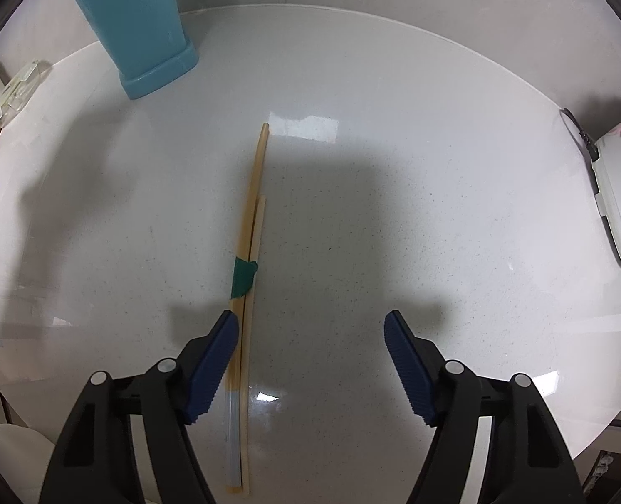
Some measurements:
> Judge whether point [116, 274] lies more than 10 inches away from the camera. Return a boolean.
False
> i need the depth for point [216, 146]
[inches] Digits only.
6.1
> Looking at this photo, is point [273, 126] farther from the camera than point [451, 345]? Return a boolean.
True
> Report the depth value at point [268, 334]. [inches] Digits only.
5.2
